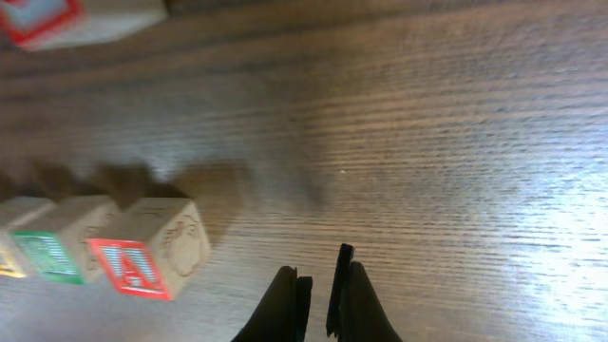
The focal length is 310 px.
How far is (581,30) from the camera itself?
0.072 metres

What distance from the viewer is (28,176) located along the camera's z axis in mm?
167

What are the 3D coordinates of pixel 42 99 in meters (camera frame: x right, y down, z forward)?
(-0.116, -0.032, 0.137)

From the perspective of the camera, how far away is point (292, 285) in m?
0.078

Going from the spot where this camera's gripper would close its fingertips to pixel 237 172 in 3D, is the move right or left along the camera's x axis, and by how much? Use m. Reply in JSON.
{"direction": "left", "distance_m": 0.025}

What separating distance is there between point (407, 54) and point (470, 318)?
104mm

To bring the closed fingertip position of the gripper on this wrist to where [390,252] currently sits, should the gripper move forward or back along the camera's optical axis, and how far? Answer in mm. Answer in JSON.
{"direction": "forward", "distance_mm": 23}

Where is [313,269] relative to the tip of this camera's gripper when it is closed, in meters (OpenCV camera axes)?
(0.006, 0.008, 0.039)

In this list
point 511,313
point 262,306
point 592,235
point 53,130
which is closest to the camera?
point 262,306

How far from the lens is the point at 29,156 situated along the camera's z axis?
6.23 inches

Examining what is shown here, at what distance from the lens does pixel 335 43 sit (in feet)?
0.294

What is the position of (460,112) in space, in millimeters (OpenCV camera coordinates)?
(46, -16, 88)

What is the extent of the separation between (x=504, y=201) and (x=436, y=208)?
0.79 inches

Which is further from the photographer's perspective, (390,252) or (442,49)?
(390,252)

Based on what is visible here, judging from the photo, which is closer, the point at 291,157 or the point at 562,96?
the point at 562,96

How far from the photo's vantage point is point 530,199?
93mm

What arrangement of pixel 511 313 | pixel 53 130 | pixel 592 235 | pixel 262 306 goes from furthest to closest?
pixel 53 130 > pixel 511 313 > pixel 592 235 > pixel 262 306

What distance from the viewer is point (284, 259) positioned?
13.7 cm

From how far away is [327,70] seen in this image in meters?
0.094

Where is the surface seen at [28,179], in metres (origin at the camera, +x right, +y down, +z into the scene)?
(-0.150, 0.005, 0.168)

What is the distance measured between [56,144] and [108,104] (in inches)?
1.88

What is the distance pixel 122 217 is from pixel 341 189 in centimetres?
9.5

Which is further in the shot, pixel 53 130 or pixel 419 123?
pixel 53 130

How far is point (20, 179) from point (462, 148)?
0.220m

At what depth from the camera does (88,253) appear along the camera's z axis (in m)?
0.140

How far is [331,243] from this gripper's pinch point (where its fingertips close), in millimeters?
32

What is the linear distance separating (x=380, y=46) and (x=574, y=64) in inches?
1.86
